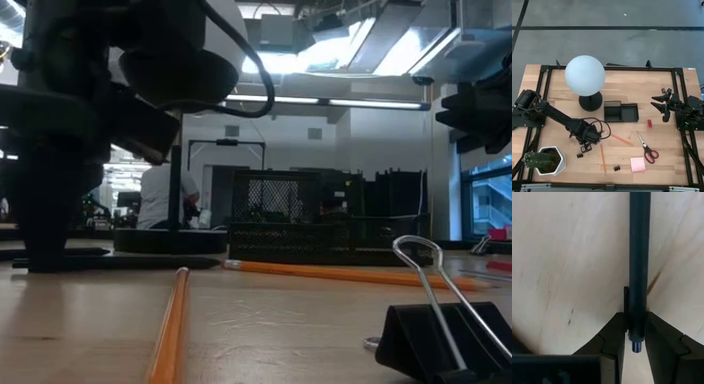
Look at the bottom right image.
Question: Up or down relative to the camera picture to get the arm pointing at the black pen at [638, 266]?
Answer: up

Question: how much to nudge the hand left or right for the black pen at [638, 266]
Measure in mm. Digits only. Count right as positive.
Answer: 3

